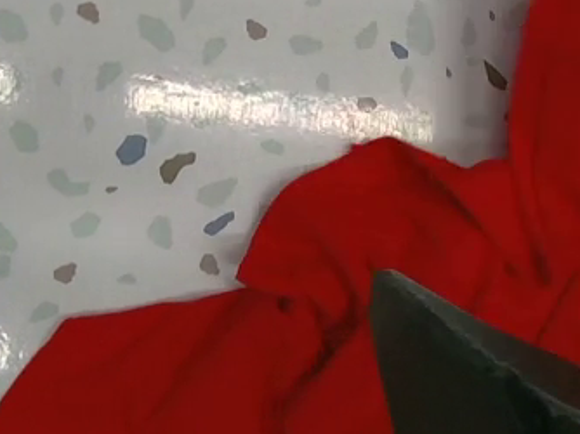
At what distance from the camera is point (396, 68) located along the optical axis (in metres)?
0.34

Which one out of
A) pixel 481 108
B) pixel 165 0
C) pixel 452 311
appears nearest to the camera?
pixel 452 311

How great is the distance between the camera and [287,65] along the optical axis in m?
0.32

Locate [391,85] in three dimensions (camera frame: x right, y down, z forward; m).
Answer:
(0.050, -0.065, 0.340)

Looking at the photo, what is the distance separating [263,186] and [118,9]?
0.350 feet

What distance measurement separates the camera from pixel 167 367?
31.8cm

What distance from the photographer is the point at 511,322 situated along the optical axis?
13.44 inches

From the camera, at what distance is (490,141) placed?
35.9 cm

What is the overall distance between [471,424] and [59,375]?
24.5cm

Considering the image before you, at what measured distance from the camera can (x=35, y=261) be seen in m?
0.30

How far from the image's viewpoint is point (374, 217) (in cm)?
31.5

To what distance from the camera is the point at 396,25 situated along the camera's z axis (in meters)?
0.34

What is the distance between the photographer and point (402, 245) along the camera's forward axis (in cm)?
31.5

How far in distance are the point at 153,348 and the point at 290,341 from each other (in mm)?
64

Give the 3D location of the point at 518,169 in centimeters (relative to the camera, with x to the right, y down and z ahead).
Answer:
(10.5, -2.3, 32.9)

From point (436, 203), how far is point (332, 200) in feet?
0.16

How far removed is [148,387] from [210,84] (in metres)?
0.14

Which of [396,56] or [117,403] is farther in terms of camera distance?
[396,56]

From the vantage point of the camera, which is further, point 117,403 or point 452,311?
point 117,403

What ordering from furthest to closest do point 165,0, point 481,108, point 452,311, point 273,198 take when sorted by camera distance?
point 481,108
point 273,198
point 165,0
point 452,311

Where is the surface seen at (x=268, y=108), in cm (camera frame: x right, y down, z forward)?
(-1.1, -5.2, 32.3)

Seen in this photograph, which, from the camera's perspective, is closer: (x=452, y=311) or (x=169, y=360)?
(x=452, y=311)

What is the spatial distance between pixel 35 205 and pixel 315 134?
0.14 meters
